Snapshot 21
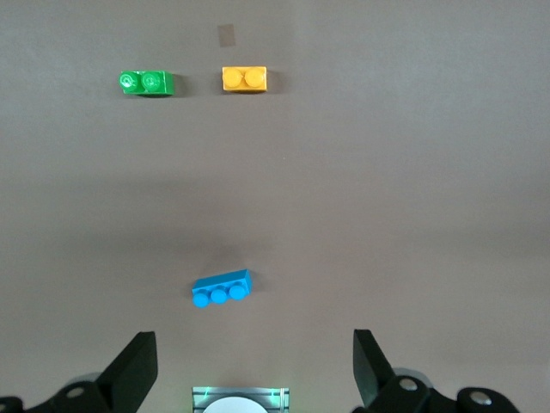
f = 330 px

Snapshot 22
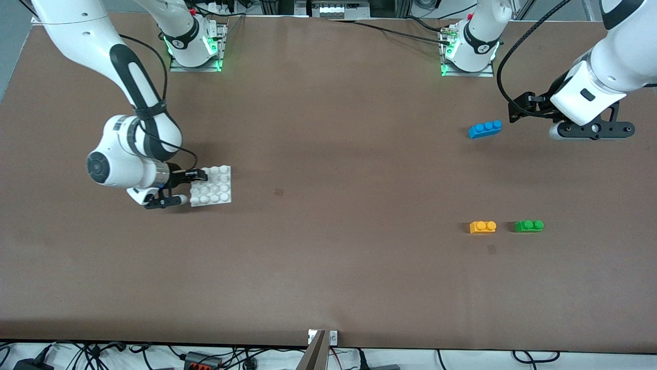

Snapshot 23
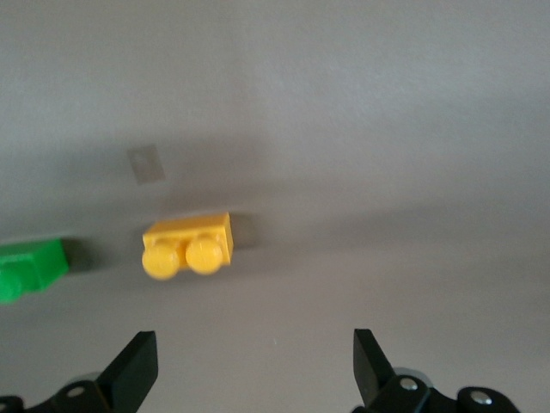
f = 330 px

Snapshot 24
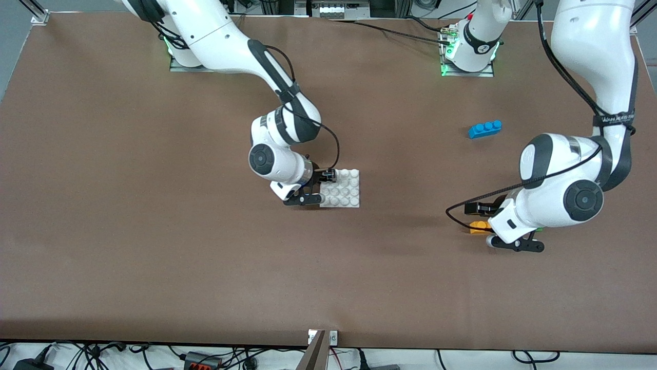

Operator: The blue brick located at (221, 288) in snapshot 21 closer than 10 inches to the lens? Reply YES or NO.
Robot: NO
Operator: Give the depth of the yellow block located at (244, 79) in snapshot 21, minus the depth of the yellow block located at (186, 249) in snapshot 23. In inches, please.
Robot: 8.6 inches
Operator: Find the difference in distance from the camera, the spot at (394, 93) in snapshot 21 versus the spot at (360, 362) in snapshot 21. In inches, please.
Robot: roughly 14.8 inches
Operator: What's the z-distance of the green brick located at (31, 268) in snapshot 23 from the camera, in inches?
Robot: roughly 10.1 inches
